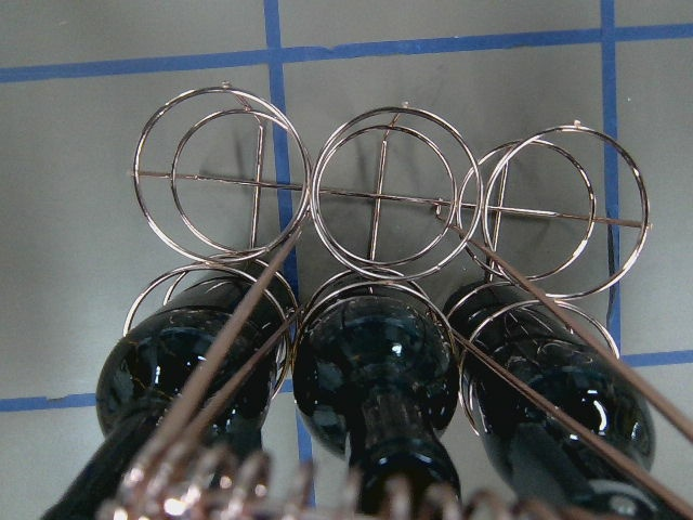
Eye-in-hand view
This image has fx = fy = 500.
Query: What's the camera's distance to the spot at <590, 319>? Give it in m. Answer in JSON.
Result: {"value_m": 0.365}
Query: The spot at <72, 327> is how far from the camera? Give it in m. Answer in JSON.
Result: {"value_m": 0.364}
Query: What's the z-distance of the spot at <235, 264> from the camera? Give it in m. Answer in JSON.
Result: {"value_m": 0.325}
